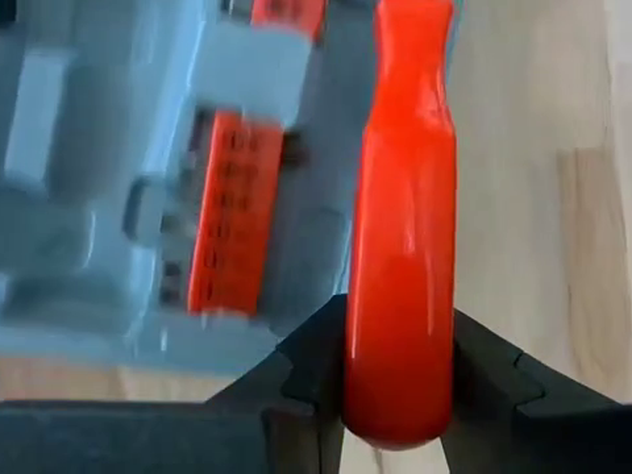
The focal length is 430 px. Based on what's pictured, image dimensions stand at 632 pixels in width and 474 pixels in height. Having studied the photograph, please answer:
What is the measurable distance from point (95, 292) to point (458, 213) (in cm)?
10.7

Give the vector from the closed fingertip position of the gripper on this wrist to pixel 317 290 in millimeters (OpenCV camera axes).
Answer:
(-17, -5, 9)

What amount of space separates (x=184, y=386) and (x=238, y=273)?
0.133 feet

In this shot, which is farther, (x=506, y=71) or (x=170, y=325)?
(x=506, y=71)

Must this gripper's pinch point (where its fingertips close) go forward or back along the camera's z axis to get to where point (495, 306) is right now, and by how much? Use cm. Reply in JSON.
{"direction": "forward", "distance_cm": 3.2}

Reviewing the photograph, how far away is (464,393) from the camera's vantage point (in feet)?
0.239

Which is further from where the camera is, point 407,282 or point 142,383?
point 142,383

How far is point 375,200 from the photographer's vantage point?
7.3cm

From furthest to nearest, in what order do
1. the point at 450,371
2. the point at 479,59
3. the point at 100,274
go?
the point at 479,59 → the point at 100,274 → the point at 450,371

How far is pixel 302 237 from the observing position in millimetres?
115

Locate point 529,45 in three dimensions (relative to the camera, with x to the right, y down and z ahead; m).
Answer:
(0.072, -0.064, 0.138)

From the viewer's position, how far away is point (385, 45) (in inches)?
3.16

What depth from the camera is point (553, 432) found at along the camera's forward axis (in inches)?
1.84

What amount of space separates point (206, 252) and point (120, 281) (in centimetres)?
2.3

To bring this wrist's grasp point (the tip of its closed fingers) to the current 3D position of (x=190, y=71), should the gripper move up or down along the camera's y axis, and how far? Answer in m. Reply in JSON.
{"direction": "up", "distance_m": 0.058}

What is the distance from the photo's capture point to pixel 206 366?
0.110 meters

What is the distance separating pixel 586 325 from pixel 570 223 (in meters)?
0.039

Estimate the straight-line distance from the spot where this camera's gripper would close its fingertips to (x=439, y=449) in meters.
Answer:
0.065

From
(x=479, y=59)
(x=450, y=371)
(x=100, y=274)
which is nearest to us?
(x=450, y=371)

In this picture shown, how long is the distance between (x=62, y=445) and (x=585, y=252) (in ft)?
0.531

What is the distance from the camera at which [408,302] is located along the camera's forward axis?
0.229 ft

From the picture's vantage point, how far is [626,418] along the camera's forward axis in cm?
3.6

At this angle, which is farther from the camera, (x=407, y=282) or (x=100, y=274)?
(x=100, y=274)

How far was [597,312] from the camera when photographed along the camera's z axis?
0.149 metres

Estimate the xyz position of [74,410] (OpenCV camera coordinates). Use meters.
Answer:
(-0.020, 0.014, 0.037)

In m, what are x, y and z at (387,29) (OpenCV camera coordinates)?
(0.014, -0.040, 0.081)
